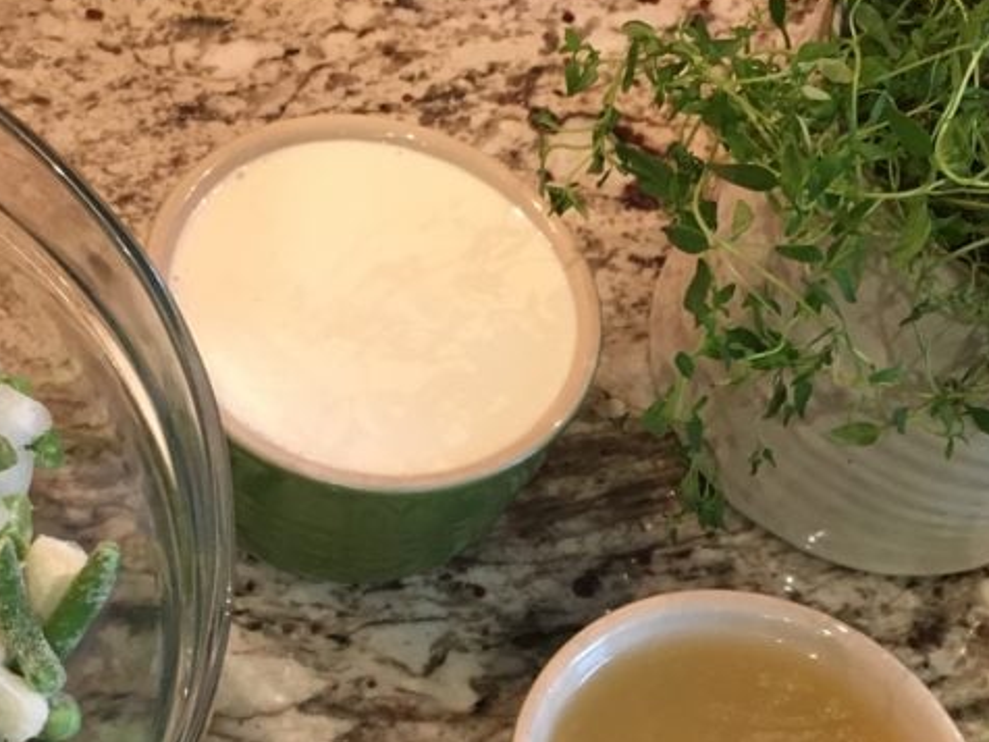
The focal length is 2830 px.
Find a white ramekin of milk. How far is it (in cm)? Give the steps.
Location: (377, 335)
Opposite edges: (308, 119), (443, 562)
Apparent size = sqrt((443 - 308)**2 + (562 - 119)**2) = 463 px
True size ~ 9.0 cm
Depth = focal length * true size / apparent size = 2830 * 9.0 / 463 = 55.0 cm
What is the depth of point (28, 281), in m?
0.55
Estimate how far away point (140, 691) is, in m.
0.52
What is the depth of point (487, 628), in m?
0.58
